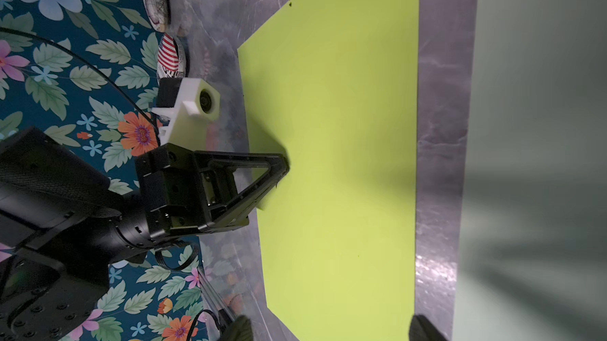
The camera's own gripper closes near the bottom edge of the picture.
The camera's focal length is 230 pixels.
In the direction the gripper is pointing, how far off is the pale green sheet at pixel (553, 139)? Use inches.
That'd be 0.7 inches.
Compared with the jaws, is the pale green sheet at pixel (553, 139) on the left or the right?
The answer is right.
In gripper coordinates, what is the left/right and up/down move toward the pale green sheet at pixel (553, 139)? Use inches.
It's 3.1 inches right and 2.7 inches up.
